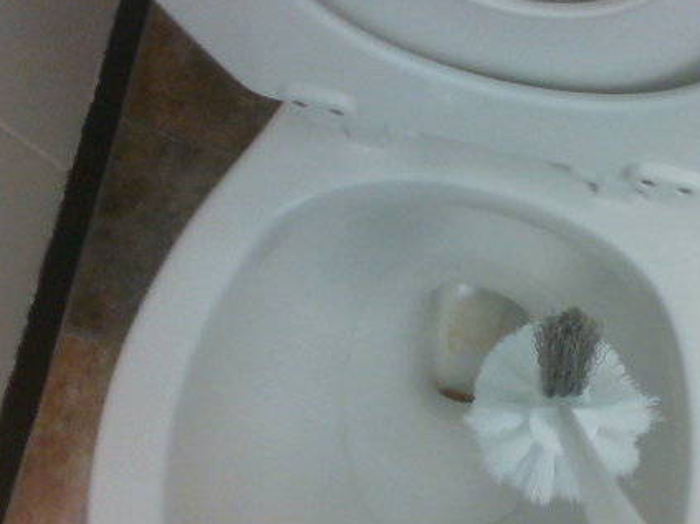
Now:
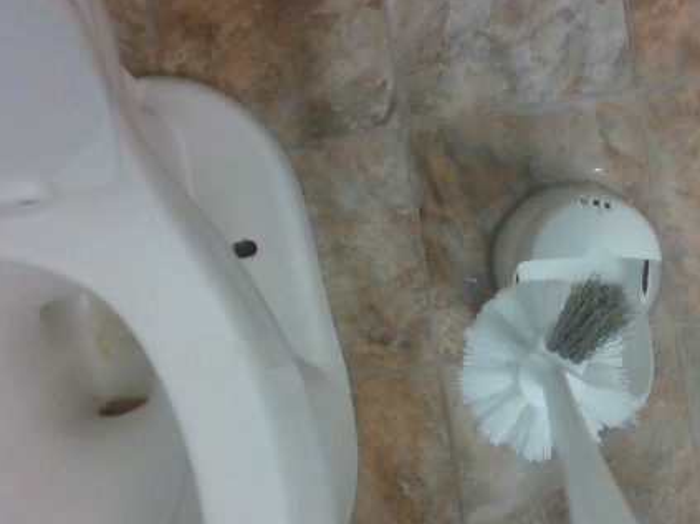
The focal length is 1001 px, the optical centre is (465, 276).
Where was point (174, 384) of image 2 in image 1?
[696, 377]
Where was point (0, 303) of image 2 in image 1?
[428, 270]
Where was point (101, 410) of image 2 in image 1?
[441, 391]
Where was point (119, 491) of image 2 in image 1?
[463, 467]
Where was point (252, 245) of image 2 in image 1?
hidden
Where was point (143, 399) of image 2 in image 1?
[471, 399]
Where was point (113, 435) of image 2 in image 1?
[457, 418]
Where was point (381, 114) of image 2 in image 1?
out of view
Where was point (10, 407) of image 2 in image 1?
[390, 360]
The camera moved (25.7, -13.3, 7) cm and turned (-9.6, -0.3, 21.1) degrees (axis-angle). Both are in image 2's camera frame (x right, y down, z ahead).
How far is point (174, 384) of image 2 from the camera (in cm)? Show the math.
In image 1: (696, 377)
Lens distortion: small
With the camera's turn undone = (696, 377) rotated by (9.6, 0.3, -21.1) degrees = (693, 121)
Shift in x = 693 − 174 = 519 px
Pixels from centre = 693 − 465 = 228 px
Depth = (focal length × move right − pixels from centre × move ahead) ÷ shift = (1001 × 25.7 − 228 × 7) ÷ 519 = (25725.7 − 1596) ÷ 519 = 24129.7 ÷ 519 = 46.5 cm
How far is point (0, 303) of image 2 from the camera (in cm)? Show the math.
In image 1: (428, 270)
Lens distortion: small
With the camera's turn undone = (428, 270) rotated by (9.6, 0.3, -21.1) degrees = (402, 117)
Shift in x = 402 − 0 = 402 px
Pixels from centre = 402 − 465 = -63 px
Depth = (focal length × move right − pixels from centre × move ahead) ÷ shift = (1001 × 25.7 − (-63) × 7) ÷ 402 = (25725.7 − (-441)) ÷ 402 = 26166.7 ÷ 402 = 65.1 cm
